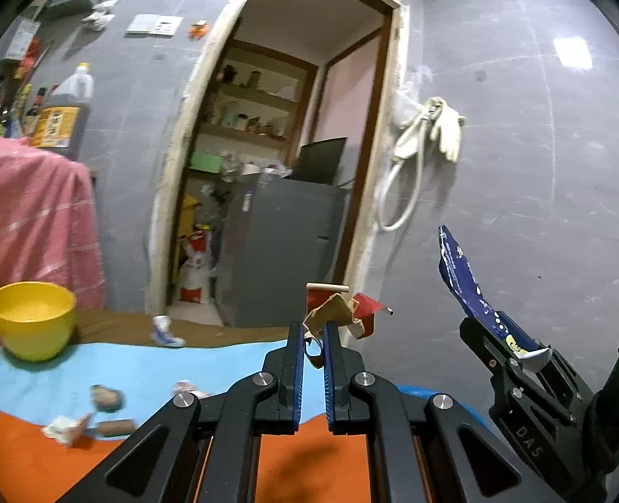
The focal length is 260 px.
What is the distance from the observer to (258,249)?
3.817ft

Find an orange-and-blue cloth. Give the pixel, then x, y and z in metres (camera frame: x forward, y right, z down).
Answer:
(150, 374), at (0.226, -0.182, 0.138)

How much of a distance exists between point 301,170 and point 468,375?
4.616ft

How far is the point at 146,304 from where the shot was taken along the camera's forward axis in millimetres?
647

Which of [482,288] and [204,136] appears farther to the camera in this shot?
[204,136]

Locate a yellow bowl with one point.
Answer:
(32,325)

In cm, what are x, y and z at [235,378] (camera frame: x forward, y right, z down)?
(27.3, -8.9, 15.2)

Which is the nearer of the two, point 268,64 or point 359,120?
point 359,120

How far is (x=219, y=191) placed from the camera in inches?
61.79

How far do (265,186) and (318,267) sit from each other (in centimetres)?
49.3

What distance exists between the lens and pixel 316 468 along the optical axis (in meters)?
0.16

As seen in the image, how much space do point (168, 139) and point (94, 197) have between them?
26.7 centimetres

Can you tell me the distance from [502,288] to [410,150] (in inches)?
21.07

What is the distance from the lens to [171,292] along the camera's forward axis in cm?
146.1

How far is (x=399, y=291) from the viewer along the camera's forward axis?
36.33 inches

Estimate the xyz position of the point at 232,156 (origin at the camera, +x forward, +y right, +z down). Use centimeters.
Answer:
(187.4, -60.5, -76.1)

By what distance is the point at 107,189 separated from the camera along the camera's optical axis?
530 millimetres

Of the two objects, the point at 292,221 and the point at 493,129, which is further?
the point at 292,221

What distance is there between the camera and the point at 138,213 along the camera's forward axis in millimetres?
591
